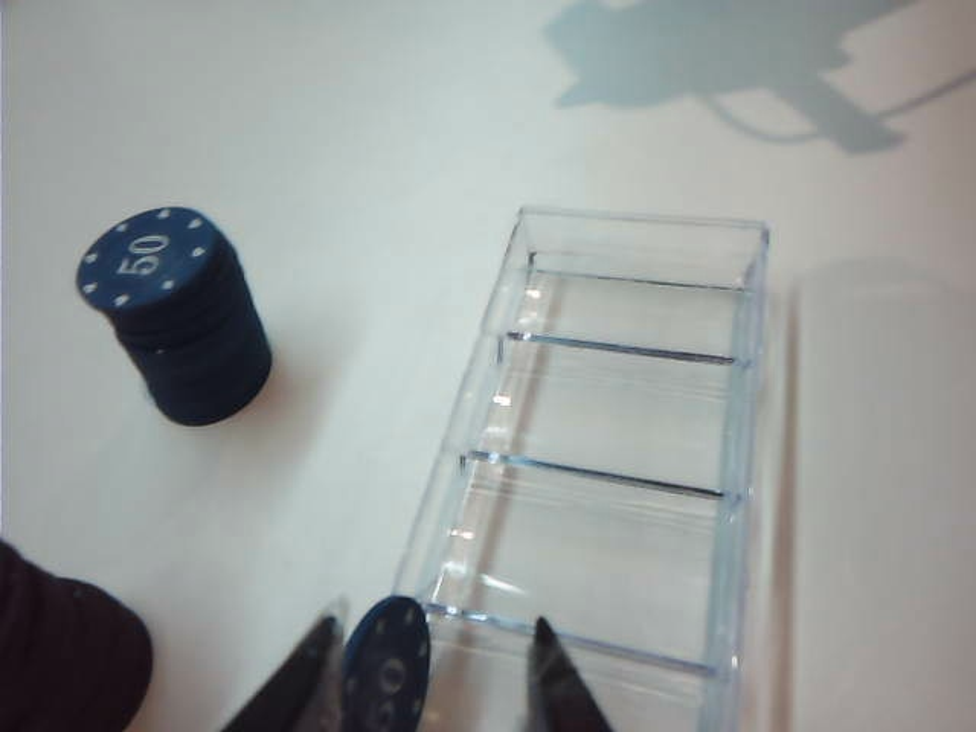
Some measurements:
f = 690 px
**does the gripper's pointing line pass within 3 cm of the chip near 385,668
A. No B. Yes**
A

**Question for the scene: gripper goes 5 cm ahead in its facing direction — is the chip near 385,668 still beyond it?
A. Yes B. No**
B

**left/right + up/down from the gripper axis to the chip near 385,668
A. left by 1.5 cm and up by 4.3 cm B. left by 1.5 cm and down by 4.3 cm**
B

